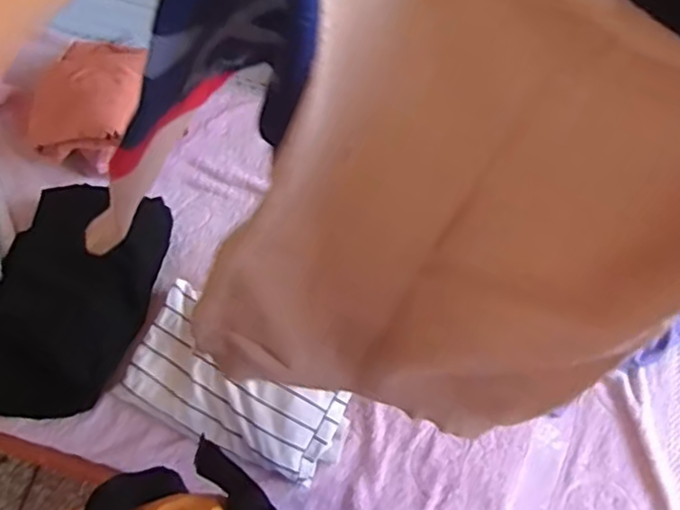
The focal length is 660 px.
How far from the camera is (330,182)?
18.43 inches

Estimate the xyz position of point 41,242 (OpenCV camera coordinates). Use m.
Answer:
(-0.416, -0.018, 0.896)

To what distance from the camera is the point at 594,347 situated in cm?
53.2

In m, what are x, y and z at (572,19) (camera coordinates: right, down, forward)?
(0.134, -0.136, 0.375)

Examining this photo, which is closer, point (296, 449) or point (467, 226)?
point (467, 226)

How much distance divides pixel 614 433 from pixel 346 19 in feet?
2.225

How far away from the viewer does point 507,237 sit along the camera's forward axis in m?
0.528

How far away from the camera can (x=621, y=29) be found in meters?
0.367

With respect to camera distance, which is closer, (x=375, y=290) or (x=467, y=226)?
(x=467, y=226)

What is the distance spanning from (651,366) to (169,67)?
741 mm

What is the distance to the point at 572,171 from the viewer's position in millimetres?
450

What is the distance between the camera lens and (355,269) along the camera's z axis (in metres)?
0.584

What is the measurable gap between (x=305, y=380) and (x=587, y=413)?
1.245 feet

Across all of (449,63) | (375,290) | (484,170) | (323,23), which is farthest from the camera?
(375,290)

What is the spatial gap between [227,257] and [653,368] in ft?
2.094

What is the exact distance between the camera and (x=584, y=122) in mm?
411

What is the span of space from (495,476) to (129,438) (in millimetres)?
455

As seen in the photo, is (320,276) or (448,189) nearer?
(448,189)

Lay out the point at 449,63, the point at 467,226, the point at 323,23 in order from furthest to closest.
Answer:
1. the point at 467,226
2. the point at 449,63
3. the point at 323,23

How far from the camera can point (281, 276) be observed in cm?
54.0

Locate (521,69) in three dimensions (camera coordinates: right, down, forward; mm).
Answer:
(111, -114, 401)

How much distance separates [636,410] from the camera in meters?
0.844
